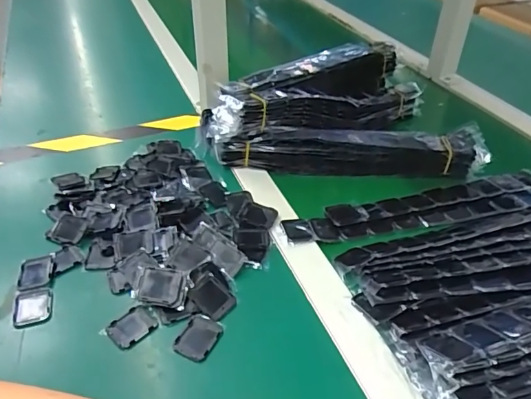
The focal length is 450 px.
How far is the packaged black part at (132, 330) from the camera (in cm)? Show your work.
Edge pixels: (111, 341), (152, 311)
True size ~ 4.5 cm
Apparent size = sqrt((152 - 111)**2 + (341 - 311)**2) = 51 px
Depth = focal length * true size / apparent size = 450 * 4.5 / 51 = 39.7 cm
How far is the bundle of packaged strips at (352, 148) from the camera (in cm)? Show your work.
Edge pixels: (216, 153), (488, 151)
True size ~ 36.0 cm
Apparent size = sqrt((488 - 216)**2 + (153 - 151)**2) = 272 px
Depth = focal length * true size / apparent size = 450 * 36.0 / 272 = 59.6 cm
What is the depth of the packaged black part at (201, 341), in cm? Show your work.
Edge pixels: (211, 319), (183, 356)
True size ~ 4.1 cm
Apparent size = sqrt((211 - 183)**2 + (356 - 319)**2) = 46 px
Depth = focal length * true size / apparent size = 450 * 4.1 / 46 = 40.1 cm
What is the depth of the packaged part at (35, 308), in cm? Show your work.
Edge pixels: (33, 289), (33, 325)
True size ~ 3.3 cm
Apparent size = 325 - 289 = 36 px
Depth = focal length * true size / apparent size = 450 * 3.3 / 36 = 41.2 cm
